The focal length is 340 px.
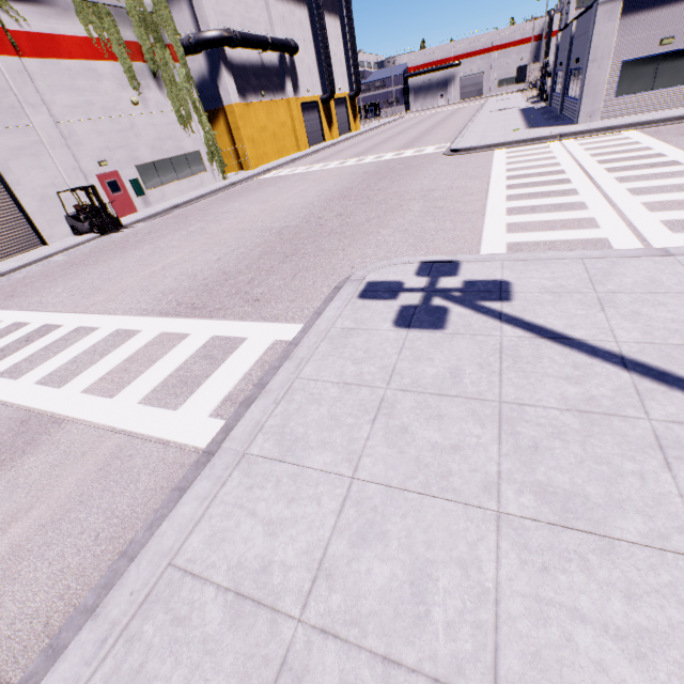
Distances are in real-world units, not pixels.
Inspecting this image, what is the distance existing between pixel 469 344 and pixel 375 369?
4.26 ft

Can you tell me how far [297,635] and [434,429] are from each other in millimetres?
2043

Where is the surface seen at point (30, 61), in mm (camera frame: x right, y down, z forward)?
(-14575, -13125, 16000)

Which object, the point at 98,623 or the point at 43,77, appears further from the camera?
the point at 43,77

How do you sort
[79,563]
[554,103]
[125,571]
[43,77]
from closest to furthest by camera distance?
[125,571], [79,563], [43,77], [554,103]

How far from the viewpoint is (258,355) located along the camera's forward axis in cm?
575

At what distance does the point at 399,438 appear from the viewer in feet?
11.4

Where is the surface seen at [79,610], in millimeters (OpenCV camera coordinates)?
(-2210, 2264, 2881)

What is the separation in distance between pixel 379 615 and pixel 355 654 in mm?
264

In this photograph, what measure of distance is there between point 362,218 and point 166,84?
20.6m

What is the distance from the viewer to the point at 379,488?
309 centimetres

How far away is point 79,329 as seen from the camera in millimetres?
8070

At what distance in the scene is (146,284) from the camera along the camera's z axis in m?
9.93

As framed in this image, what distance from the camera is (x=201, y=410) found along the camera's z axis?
4824 mm

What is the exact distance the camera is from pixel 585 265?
18.8ft

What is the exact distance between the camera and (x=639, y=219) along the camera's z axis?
24.6 ft

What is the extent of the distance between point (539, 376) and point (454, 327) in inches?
53.9

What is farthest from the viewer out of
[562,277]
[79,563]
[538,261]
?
[538,261]

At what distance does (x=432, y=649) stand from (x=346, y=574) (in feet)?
2.31

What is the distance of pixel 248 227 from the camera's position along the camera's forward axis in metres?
13.6

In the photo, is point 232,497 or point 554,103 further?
point 554,103

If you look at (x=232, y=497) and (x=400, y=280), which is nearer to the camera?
(x=232, y=497)

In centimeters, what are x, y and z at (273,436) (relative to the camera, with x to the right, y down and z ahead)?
(-77, 106, 382)
